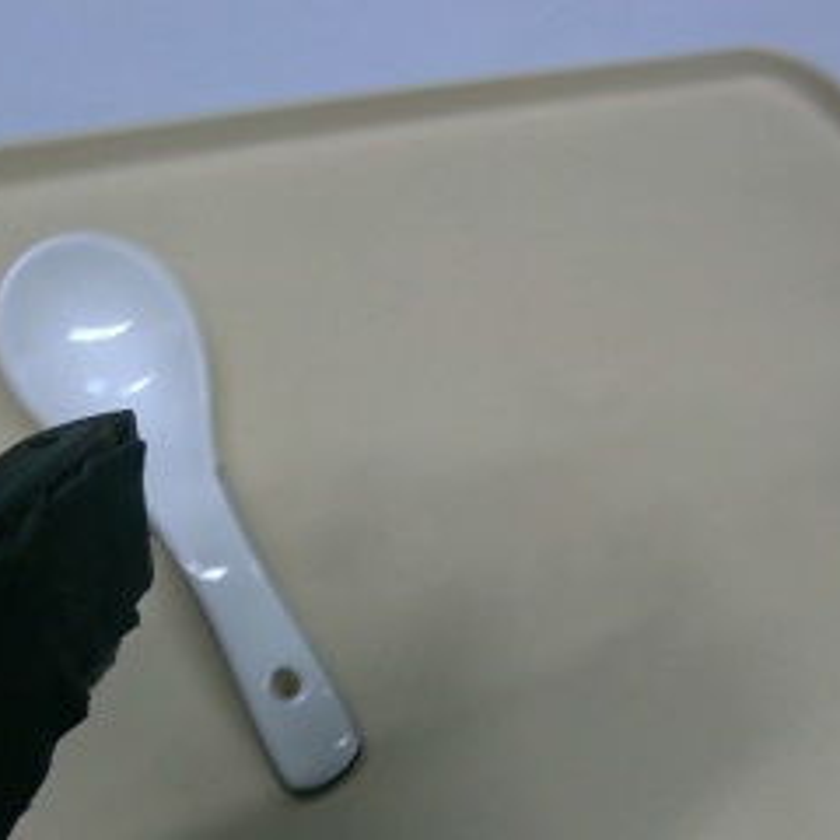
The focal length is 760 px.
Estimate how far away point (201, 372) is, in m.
0.185
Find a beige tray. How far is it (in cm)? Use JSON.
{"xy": [677, 351], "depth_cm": 23.5}
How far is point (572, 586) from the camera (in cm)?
18.4
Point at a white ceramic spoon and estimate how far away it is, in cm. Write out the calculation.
Location: (162, 474)
Opposite edges: (33, 246), (327, 673)
Size in pixels = √((327 − 33)² + (673 − 246)²) = 518 px
Actual size ≈ 12.0 cm
Distance from the camera = focal length × actual size ÷ size in pixels = 760 × 12.0 ÷ 518 = 17.6 cm
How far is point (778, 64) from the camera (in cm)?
33.4
